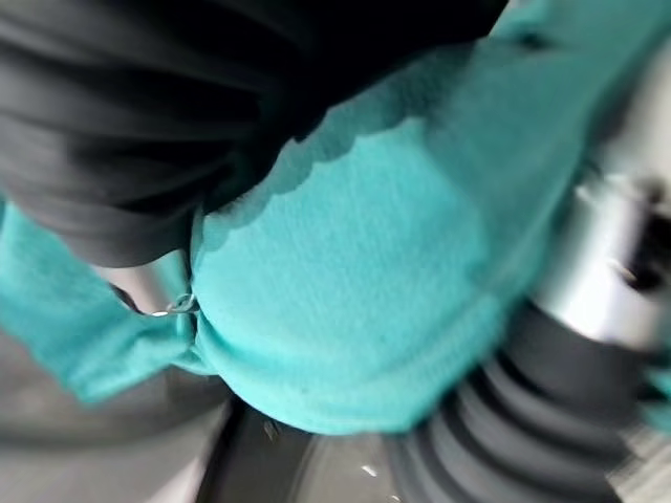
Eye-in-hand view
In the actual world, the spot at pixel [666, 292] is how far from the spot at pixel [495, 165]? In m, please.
0.042 metres
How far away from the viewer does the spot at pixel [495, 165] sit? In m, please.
0.072 metres
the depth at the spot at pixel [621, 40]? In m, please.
0.063 metres
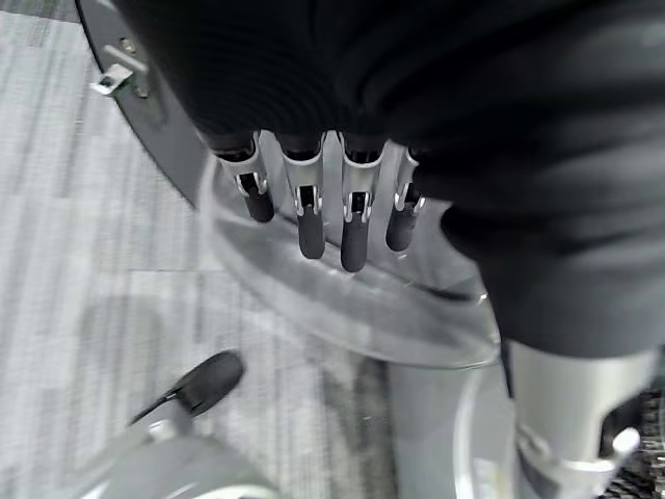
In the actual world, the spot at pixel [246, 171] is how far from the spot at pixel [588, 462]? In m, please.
0.145 metres
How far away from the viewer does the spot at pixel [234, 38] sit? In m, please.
0.064 metres
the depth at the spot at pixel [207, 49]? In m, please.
0.066 metres
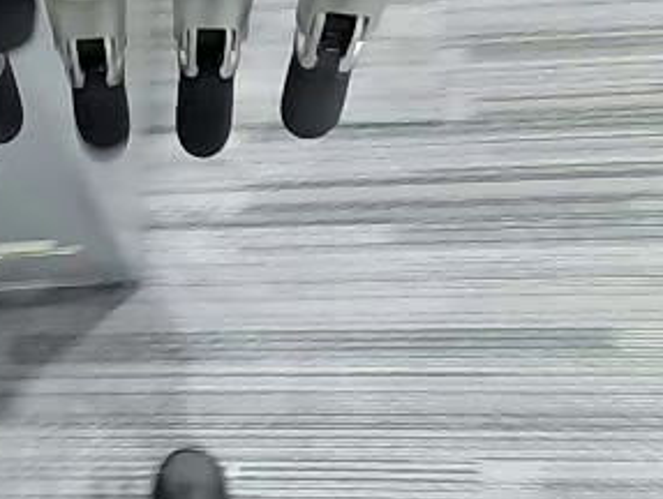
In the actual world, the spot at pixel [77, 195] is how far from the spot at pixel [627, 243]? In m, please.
0.486 metres
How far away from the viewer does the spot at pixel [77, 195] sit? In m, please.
0.453 metres
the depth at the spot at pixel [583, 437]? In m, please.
0.665 metres
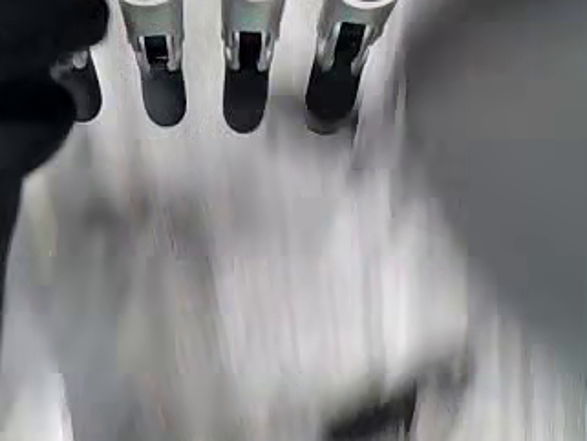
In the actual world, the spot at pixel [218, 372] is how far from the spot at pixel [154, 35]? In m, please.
0.552 metres
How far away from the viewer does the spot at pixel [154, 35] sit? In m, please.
0.146 metres
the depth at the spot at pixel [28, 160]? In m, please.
0.068 metres
